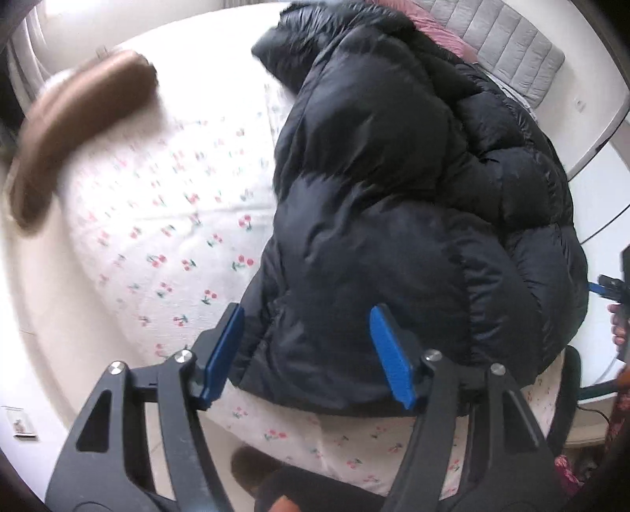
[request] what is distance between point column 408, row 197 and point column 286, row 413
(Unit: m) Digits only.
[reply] 0.190
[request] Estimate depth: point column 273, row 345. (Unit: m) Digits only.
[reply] 0.136
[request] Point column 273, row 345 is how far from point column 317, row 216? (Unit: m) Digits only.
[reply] 0.083
